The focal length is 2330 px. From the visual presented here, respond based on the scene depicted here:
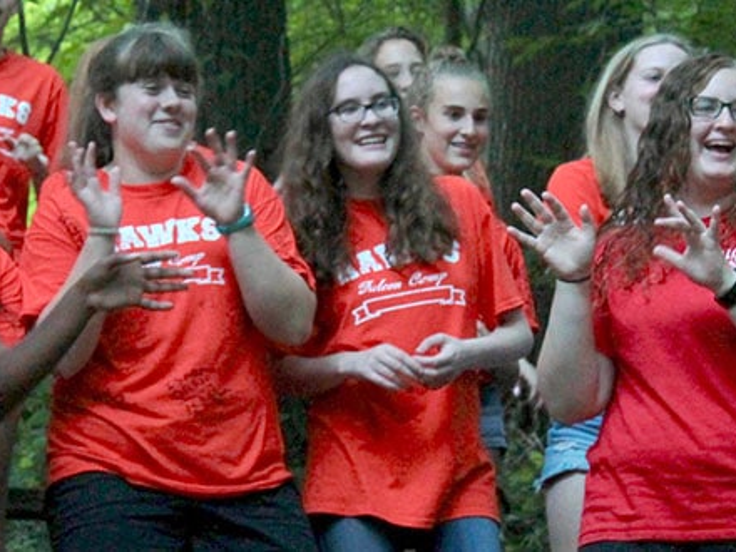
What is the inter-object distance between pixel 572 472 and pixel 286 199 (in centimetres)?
113

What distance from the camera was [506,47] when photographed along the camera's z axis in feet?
35.7

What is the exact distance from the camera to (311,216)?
6525mm

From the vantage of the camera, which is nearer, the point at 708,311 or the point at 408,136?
the point at 708,311

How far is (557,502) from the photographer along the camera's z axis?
20.9ft

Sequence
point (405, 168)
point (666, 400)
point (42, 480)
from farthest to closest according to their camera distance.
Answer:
point (42, 480) > point (405, 168) > point (666, 400)

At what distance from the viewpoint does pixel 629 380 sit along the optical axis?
18.8 ft

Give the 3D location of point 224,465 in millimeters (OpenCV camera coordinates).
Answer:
(-371, 492, 6025)

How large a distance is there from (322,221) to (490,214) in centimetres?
58

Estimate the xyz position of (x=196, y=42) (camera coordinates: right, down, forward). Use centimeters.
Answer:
(-73, -99, 989)

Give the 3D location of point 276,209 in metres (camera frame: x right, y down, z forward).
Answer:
(-0.25, -0.18, 6.41)

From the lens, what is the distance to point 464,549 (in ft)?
20.6

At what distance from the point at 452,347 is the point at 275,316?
490 millimetres

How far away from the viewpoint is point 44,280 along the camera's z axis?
6.20 m

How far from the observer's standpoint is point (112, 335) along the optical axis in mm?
6082

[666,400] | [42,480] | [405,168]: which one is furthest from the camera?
[42,480]

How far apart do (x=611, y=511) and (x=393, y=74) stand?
2.82 meters

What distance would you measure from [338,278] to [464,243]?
0.41 m

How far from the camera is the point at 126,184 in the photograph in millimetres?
6386

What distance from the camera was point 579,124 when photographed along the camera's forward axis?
1098 cm

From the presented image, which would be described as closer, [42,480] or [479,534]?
[479,534]

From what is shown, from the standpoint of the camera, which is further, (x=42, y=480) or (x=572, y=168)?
(x=42, y=480)

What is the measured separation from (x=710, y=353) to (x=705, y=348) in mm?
17
